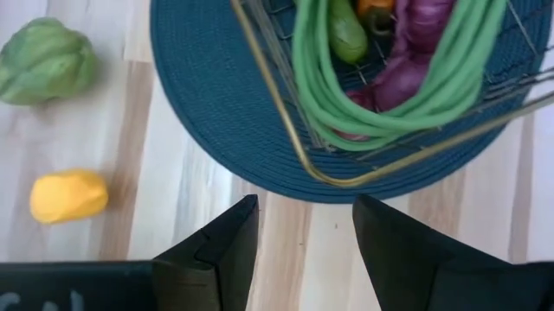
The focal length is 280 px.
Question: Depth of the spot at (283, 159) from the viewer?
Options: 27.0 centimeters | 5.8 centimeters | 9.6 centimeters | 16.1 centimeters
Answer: 27.0 centimeters

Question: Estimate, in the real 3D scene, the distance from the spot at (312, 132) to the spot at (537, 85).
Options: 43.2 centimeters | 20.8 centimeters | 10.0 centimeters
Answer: 20.8 centimeters

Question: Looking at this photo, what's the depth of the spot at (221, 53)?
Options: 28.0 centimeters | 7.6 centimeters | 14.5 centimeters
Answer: 28.0 centimeters

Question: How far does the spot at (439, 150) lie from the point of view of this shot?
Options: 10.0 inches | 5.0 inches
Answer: 10.0 inches

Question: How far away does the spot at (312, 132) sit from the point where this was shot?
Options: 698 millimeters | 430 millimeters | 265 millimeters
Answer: 265 millimeters

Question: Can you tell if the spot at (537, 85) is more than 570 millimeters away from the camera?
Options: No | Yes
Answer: No

